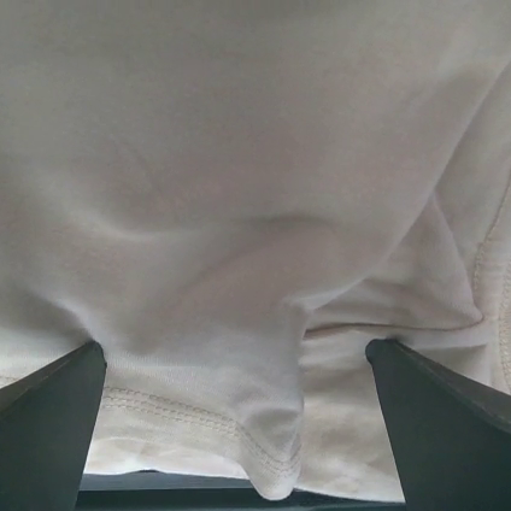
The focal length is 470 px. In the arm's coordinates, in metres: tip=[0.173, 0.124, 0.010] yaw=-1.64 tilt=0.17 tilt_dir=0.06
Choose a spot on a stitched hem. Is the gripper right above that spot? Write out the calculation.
Stitched hem: at (265, 452)
Spot straight below the gripper: (236, 349)
Offset right in the picture ≈ 0.010 m
Offset up in the picture ≈ -0.034 m
Picture right, in the arm's axes = (cos(yaw), sin(yaw)) = (cos(-1.64), sin(-1.64)) = (-0.069, -0.998)
Picture up, in the arm's axes = (-sin(yaw), cos(yaw)) = (0.998, -0.069)
Move = offset right × picture right + offset up × picture up = 0.010 × (-0.069, -0.998) + (-0.034) × (0.998, -0.069) = (-0.035, -0.008) m
New position = tip + move = (0.173, 0.124) + (-0.035, -0.008) = (0.138, 0.116) m
Length of the move = √((-0.035)² + (-0.008)²) = 0.036 m
Lined up (within 0.02 m)? 0.036 ≥ 0.02, so no
